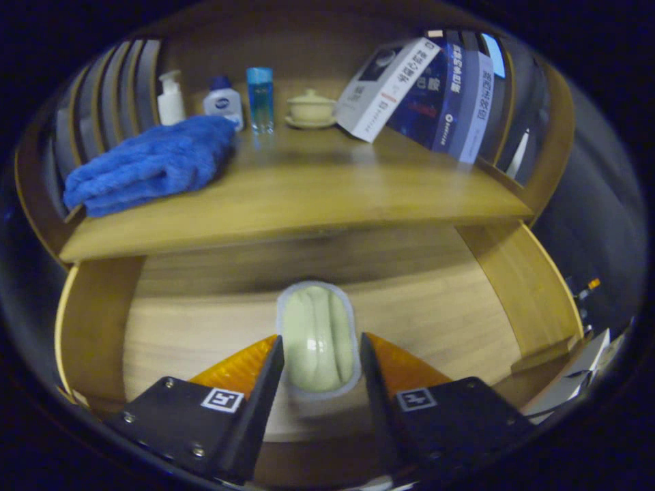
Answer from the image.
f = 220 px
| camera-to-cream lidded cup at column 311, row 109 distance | 27.8 centimeters |
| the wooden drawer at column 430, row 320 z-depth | 21.0 centimeters |
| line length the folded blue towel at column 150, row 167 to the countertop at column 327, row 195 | 15.1 centimeters |
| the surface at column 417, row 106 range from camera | 27.7 centimeters |
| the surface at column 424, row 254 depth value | 28.2 centimeters |
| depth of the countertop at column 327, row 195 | 17.2 centimeters |
